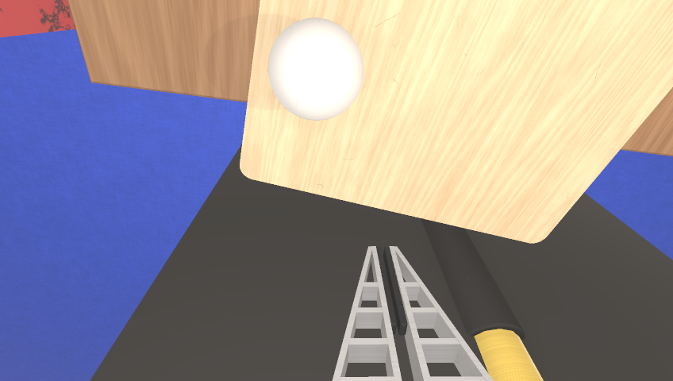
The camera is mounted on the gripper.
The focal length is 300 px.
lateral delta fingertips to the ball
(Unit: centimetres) 3.1 to the left
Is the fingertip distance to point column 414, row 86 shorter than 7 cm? no
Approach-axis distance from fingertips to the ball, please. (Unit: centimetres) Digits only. 9.5
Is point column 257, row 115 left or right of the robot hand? left
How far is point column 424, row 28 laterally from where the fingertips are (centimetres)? 4.8 to the right
